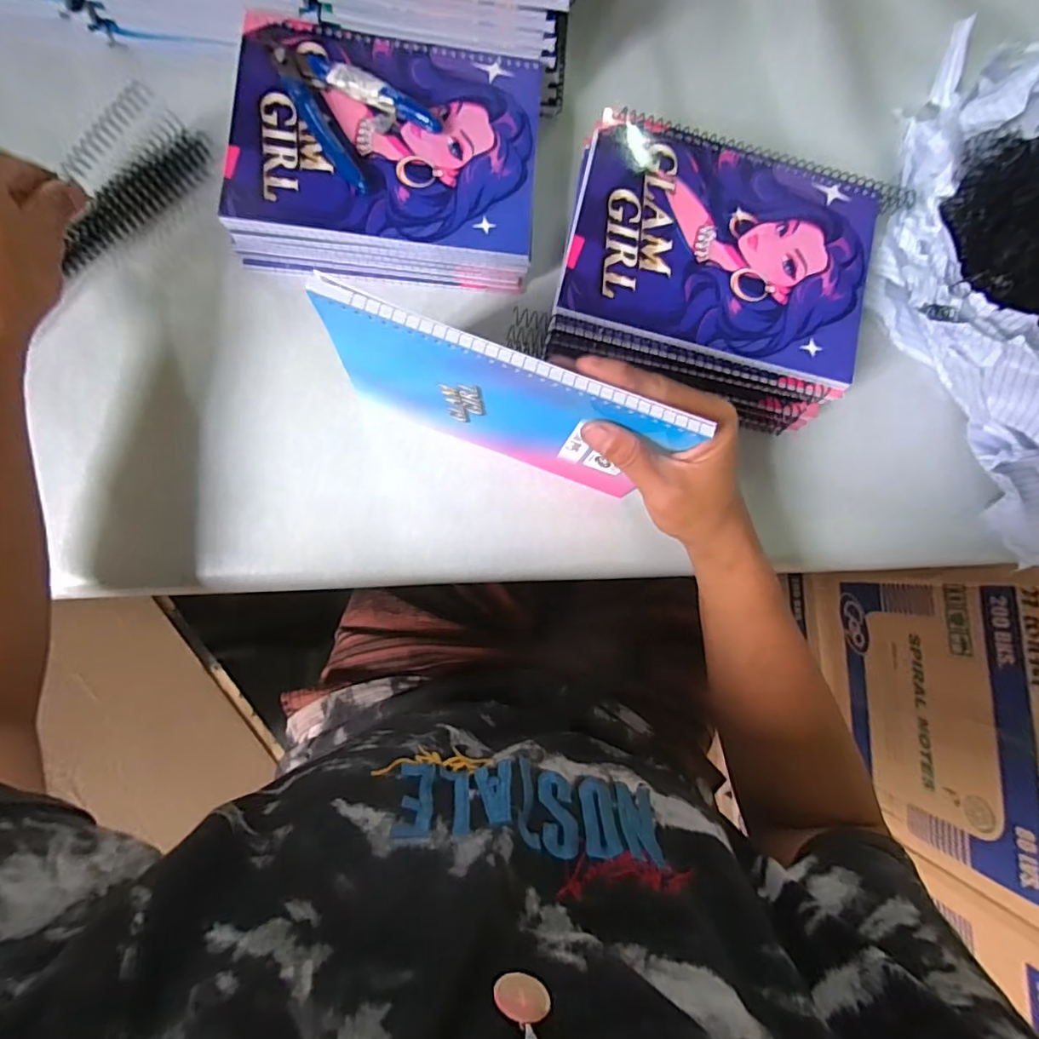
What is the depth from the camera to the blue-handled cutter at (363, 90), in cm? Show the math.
Edges: (269, 42), (441, 130)
True span parallel to the image plane: about 12.5 cm
Span in pixels = sqrt((441 - 269)^2 + (130 - 42)^2) = 193 px
Focal length: about 540 px
Depth = focal length * true span / span in pixels = 540 * 12.5 / 193 = 35.0 cm
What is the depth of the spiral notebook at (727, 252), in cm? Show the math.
Edges: (575, 207), (865, 291)
True span parallel to the image plane: about 19.7 cm
Span in pixels = sqrt((865 - 575)^2 + (291 - 207)^2) = 302 px
Depth = focal length * true span / span in pixels = 540 * 19.7 / 302 = 35.2 cm
